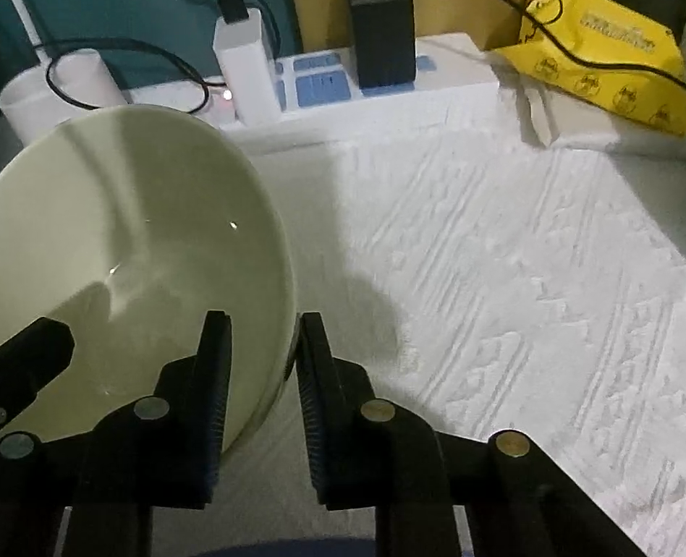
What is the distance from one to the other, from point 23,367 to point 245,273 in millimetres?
77

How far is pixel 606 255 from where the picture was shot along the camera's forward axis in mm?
216

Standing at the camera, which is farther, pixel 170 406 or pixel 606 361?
pixel 606 361

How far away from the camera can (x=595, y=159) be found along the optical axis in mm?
247

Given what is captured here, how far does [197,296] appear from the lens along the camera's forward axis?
0.158m

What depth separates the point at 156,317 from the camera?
0.527ft

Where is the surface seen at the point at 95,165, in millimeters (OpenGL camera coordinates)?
(-84, 37, -132)

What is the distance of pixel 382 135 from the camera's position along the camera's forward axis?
0.891ft

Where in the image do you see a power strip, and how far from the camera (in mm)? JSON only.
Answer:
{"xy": [357, 96], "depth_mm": 257}

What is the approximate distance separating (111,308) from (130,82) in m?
0.233

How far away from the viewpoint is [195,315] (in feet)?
0.517

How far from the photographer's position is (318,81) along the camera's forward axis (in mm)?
268

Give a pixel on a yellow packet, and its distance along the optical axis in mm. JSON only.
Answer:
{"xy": [607, 53], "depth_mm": 211}

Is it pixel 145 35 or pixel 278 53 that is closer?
pixel 145 35

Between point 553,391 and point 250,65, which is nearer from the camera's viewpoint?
point 553,391

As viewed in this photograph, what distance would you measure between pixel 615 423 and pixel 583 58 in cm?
19.6

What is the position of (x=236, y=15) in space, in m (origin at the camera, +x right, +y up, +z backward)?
(-0.056, 0.149, -0.216)

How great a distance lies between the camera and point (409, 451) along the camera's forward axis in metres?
0.074

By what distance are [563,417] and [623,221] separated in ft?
0.394
